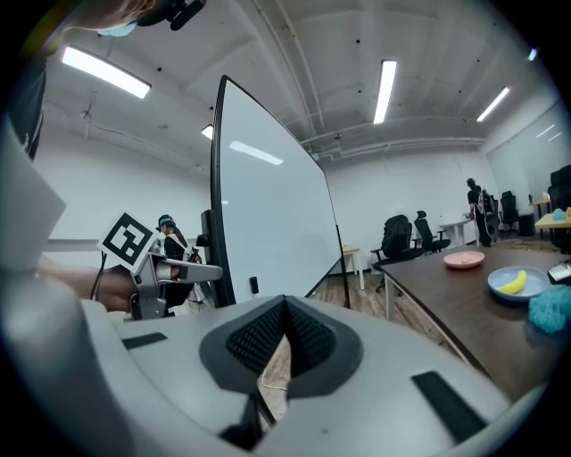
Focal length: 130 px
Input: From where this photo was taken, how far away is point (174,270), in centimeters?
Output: 16.1 centimeters
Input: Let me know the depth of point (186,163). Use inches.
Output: 94.5 inches
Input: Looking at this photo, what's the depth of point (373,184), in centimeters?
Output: 285.3 centimeters
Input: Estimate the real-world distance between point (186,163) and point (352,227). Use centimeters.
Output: 409.0 centimeters
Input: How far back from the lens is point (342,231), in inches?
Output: 123.5 inches
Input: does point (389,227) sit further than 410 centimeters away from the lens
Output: nope
